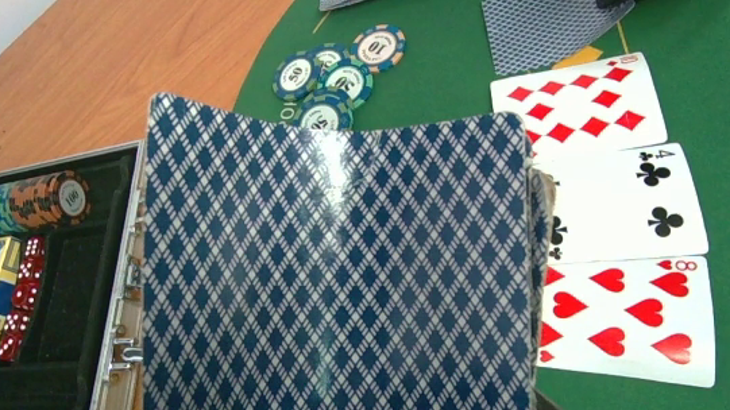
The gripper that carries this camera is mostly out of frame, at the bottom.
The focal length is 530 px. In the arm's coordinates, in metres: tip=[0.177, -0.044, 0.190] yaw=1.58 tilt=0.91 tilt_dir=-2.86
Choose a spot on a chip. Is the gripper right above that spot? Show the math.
Chip: pixel (381, 47)
Spot straight below the gripper: (349, 405)
Error right in the image ≈ -0.040 m, after correcting for the viewing angle (in raw pixels, the point is right of the landing spot)
Error up in the image ≈ 0.248 m
Image right, in the arm's axes = (cos(yaw), sin(yaw)) = (cos(1.58), sin(1.58)) = (-0.009, 1.000)
Image up, in the arm's axes = (-sin(yaw), cos(yaw)) = (-1.000, -0.009)
Move = error right * image right + error up * image up = -0.040 * (-0.009, 1.000) + 0.248 * (-1.000, -0.009) = (-0.248, -0.042) m
New position = tip + move = (0.177, -0.044) + (-0.248, -0.042) = (-0.071, -0.086) m
Length of the move = sqrt((-0.248)^2 + (-0.042)^2) = 0.252 m
Lined up (within 0.02 m)? 0.252 >= 0.02, so no
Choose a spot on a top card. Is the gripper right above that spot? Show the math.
Top card: pixel (597, 105)
Spot straight below the gripper: (349, 405)
Error right in the image ≈ 0.083 m
Error up in the image ≈ 0.168 m
Image right, in the arm's axes = (cos(yaw), sin(yaw)) = (cos(1.58), sin(1.58)) = (-0.009, 1.000)
Image up, in the arm's axes = (-sin(yaw), cos(yaw)) = (-1.000, -0.009)
Move = error right * image right + error up * image up = 0.083 * (-0.009, 1.000) + 0.168 * (-1.000, -0.009) = (-0.169, 0.081) m
New position = tip + move = (0.177, -0.044) + (-0.169, 0.081) = (0.008, 0.037) m
Length of the move = sqrt((-0.169)^2 + 0.081^2) = 0.187 m
Lined up (within 0.02 m)? 0.187 >= 0.02, so no
